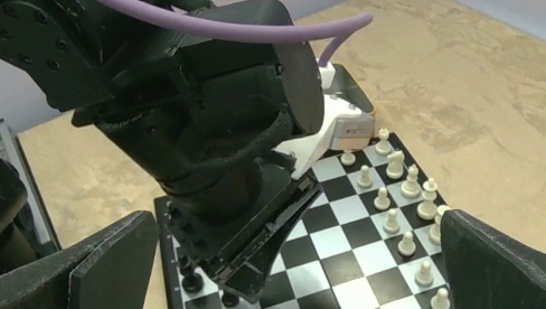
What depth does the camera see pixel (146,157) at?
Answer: About 26.8 cm
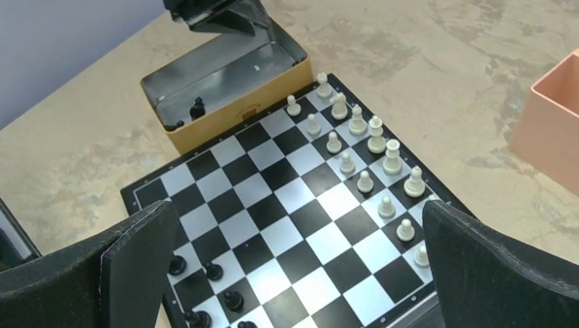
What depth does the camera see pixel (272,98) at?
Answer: About 49.5 cm
